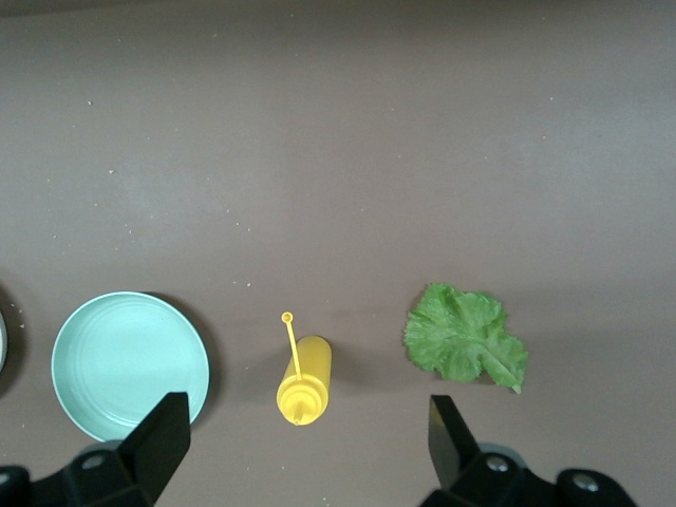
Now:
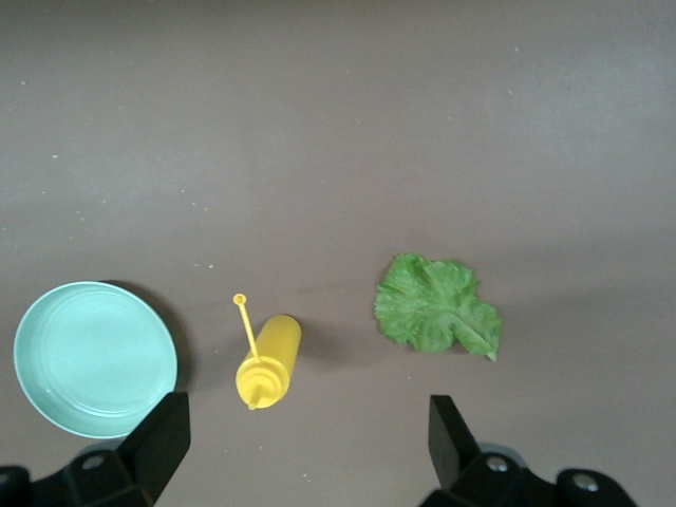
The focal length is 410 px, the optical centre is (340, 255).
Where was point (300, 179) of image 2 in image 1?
[341, 206]
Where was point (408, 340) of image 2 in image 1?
[435, 368]
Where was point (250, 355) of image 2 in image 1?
[292, 372]
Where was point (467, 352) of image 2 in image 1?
[493, 383]
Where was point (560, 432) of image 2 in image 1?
hidden
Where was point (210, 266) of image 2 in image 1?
[248, 285]
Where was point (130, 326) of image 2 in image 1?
[165, 338]
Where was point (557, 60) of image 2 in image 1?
[589, 110]
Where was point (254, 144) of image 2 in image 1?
[299, 171]
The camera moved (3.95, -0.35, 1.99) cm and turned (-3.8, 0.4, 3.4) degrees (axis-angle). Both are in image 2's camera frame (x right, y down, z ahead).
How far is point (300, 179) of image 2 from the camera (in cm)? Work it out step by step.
Match in image 1: (341, 206)
Lens distortion: small
Corrected for the turn = (341, 206) rotated by (3.8, -0.4, -3.4) degrees = (334, 178)
Disparity in x = 334 − 300 = 34 px
Pixels from centre = 334 − 340 = -6 px
Depth = (focal length × move right − pixels from centre × move ahead) ÷ disparity = (410 × 3.95 − (-6) × 1.99) ÷ 34 = (1619.5 − (-11.94)) ÷ 34 = 1631.44 ÷ 34 = 48.0 cm
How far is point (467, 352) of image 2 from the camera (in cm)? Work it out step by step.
Match in image 1: (493, 383)
Lens distortion: small
Corrected for the turn = (493, 383) rotated by (3.8, -0.4, -3.4) degrees = (493, 344)
Disparity in x = 493 − 467 = 26 px
Pixels from centre = 493 − 340 = 153 px
Depth = (focal length × move right − pixels from centre × move ahead) ÷ disparity = (410 × 3.95 − 153 × 1.99) ÷ 26 = (1619.5 − 304.47) ÷ 26 = 1315.03 ÷ 26 = 50.6 cm
